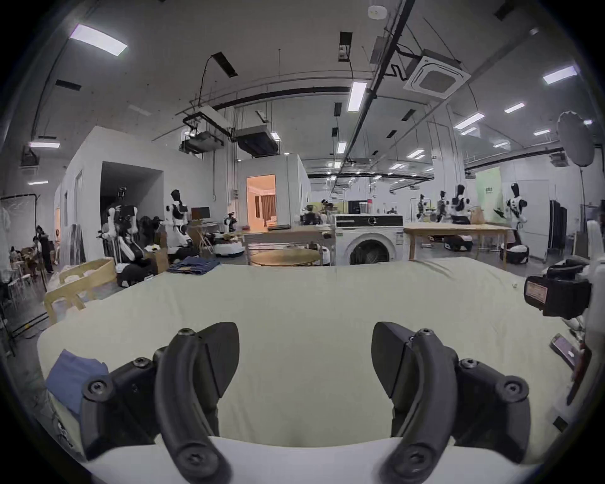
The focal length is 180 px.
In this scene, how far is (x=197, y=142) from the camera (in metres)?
4.37

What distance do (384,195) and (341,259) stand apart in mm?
7311

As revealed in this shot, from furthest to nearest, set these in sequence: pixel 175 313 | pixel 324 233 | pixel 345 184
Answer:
pixel 345 184 > pixel 324 233 > pixel 175 313

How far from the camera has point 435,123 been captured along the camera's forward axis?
4.42 meters

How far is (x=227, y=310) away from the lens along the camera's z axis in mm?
508

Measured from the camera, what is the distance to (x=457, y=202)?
3.07 metres

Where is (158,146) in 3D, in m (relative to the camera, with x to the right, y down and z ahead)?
(-3.811, -2.550, 3.266)

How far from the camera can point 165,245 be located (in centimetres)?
380.7

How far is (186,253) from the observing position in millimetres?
3028

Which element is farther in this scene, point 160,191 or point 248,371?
point 160,191

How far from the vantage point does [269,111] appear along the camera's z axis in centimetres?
577.7

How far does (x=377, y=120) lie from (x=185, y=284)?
29.710 feet

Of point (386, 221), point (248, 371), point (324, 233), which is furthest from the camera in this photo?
point (324, 233)

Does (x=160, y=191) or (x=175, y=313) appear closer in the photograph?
(x=175, y=313)

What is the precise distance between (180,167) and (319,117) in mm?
5837

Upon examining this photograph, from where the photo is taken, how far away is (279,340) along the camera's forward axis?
380 mm

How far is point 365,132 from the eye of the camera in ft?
25.69

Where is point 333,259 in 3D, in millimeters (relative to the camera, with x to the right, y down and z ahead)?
(263, 147, 1513)

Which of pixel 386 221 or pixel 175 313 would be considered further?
pixel 386 221

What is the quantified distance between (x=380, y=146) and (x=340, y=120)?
2.89m

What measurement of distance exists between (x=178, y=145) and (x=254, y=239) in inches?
216.78

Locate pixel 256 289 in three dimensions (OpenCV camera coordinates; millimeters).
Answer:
(-186, 188, 683)

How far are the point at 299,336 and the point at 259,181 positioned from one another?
6878 millimetres
